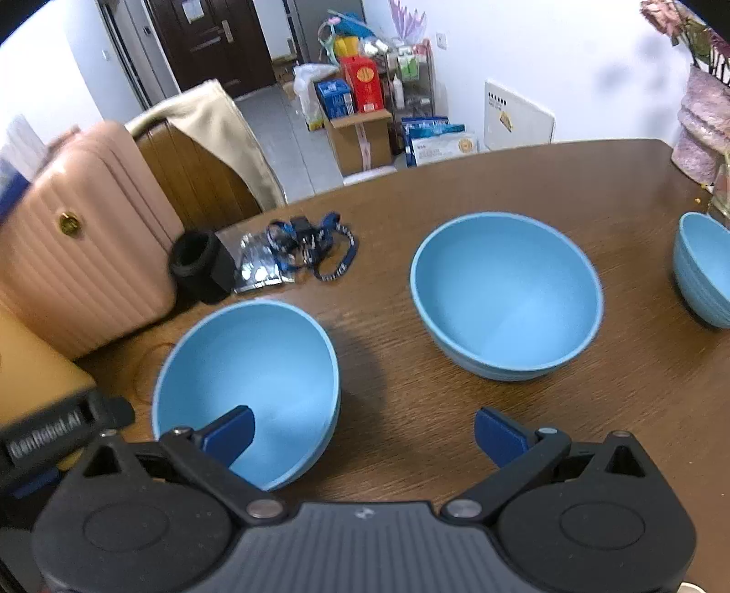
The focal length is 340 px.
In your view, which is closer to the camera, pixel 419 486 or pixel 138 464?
pixel 138 464

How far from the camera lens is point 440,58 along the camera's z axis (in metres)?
1.301

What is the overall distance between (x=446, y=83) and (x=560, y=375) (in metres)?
1.762

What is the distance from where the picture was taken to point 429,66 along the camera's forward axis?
4.687ft

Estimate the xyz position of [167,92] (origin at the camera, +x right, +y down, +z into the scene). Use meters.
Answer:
(-2.286, -2.747, 2.683)

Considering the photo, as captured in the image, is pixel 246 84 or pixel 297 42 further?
pixel 246 84

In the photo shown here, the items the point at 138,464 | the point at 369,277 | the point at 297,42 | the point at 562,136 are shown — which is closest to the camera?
the point at 138,464

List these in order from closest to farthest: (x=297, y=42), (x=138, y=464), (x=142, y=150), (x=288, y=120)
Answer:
(x=138, y=464)
(x=142, y=150)
(x=297, y=42)
(x=288, y=120)

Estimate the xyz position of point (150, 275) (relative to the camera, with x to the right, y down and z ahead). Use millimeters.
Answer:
(-233, -60, 312)

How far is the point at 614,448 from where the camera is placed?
7.0 centimetres

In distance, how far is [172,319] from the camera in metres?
0.372

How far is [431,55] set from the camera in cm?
136.2

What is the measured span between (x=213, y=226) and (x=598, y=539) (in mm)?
653

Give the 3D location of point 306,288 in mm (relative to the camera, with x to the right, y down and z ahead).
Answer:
(-63, -45, 359)

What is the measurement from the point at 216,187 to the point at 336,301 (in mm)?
357

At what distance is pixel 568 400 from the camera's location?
24.8 cm

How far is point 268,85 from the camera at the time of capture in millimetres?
3363

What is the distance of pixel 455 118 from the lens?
1.515 m

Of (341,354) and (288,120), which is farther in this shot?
(288,120)

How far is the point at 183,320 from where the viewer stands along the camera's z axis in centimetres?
36.7

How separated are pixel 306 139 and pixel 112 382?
7.848ft

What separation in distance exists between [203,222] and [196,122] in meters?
0.192

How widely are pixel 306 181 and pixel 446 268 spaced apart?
5.985 feet
